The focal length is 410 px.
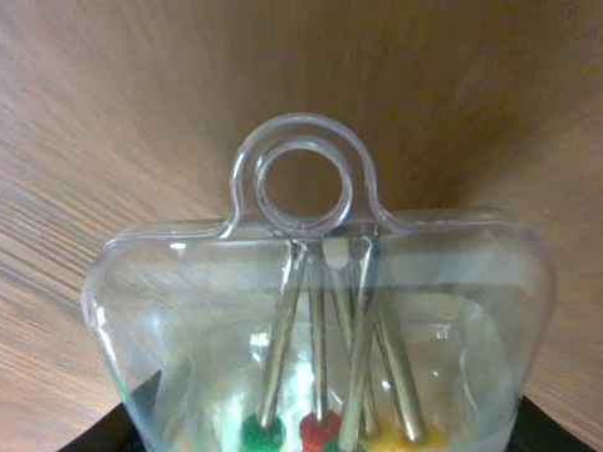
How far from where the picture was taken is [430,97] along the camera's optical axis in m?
0.097

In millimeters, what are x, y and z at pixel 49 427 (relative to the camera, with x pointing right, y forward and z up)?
(-95, 156, -76)

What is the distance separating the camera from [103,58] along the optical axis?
10.0 cm

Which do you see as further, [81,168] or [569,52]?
[81,168]

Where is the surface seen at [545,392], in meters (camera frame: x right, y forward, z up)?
(0.081, 0.132, -0.055)

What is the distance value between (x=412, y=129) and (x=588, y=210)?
0.175 feet

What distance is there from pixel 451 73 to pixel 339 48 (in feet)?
0.089

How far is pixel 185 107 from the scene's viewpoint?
10.3 centimetres

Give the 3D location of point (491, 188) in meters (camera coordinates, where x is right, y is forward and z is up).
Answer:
(0.050, 0.106, 0.010)

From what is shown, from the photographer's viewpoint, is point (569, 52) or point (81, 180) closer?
point (569, 52)

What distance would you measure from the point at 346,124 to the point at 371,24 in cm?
2.3

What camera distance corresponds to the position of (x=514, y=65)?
0.306 ft

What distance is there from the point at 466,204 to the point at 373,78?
41 millimetres

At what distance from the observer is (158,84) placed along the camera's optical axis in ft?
0.332

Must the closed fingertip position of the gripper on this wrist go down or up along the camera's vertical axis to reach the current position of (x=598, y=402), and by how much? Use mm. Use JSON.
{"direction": "down", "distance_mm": 25}

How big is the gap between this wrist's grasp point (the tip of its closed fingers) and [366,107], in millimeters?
65

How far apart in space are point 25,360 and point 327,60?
14.1 centimetres

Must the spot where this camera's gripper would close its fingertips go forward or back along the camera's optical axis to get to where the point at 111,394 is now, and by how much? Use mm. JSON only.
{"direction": "forward", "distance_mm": 52}

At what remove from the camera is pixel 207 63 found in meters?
0.098

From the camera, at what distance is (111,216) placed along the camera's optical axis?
0.384ft

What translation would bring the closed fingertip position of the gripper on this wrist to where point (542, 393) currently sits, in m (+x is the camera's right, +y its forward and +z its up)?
(0.077, 0.037, -0.021)

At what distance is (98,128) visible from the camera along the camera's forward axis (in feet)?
0.351

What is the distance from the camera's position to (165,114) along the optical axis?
10.4 centimetres
